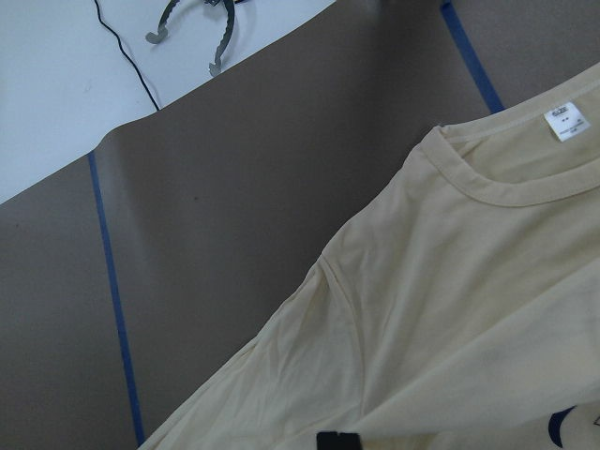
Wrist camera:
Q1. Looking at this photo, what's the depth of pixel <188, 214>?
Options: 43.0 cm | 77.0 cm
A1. 43.0 cm

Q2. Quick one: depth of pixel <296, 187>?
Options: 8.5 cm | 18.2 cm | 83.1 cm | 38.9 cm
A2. 38.9 cm

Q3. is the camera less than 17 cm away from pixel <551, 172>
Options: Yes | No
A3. No

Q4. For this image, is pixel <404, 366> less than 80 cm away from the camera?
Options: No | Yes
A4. Yes

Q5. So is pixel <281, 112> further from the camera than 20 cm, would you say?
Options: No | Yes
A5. Yes

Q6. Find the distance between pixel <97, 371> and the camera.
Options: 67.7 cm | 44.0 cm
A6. 44.0 cm

